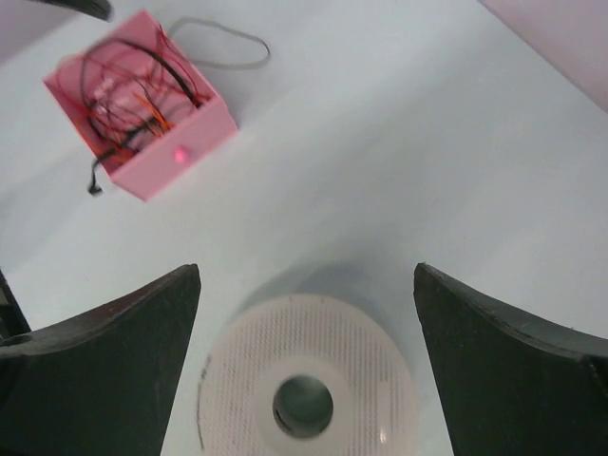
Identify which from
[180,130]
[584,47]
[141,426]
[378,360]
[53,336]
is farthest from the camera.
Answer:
[584,47]

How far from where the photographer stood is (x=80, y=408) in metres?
0.072

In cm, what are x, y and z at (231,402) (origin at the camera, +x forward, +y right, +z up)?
(33.2, -6.9, -16.2)

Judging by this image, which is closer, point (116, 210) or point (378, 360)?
point (378, 360)

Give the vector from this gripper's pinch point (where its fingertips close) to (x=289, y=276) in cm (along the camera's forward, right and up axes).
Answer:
(27.4, -2.0, -4.4)

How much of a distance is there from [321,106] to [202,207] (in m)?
0.197

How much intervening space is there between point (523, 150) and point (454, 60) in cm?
14.7

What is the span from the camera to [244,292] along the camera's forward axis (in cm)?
42.3

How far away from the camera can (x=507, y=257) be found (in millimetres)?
409

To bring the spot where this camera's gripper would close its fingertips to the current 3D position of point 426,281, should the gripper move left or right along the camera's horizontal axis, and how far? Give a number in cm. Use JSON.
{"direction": "right", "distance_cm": 4.4}

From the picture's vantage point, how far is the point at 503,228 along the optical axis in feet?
1.373

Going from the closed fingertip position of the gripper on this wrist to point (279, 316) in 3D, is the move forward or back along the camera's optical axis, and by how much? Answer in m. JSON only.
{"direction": "forward", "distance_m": 0.199}

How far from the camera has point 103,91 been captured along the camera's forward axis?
49.1 cm

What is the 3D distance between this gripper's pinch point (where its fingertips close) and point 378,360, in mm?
219

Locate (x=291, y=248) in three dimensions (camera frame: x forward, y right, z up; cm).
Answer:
(43.1, -1.9, -2.9)

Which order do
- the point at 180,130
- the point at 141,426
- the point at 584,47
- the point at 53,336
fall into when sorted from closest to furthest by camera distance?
the point at 53,336 < the point at 141,426 < the point at 180,130 < the point at 584,47

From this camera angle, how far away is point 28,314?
43.8cm

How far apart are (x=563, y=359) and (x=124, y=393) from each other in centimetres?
9.4

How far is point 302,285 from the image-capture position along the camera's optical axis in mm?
419

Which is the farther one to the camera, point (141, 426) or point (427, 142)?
point (427, 142)

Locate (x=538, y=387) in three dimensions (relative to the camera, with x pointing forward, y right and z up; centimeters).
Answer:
(6.8, 4.3, -3.1)

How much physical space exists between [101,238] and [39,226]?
0.088 metres

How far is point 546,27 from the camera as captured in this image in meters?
0.460

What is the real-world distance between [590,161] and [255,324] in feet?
1.391

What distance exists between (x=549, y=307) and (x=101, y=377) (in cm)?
44.0

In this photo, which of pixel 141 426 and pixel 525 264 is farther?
pixel 525 264

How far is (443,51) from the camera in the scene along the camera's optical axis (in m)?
0.485
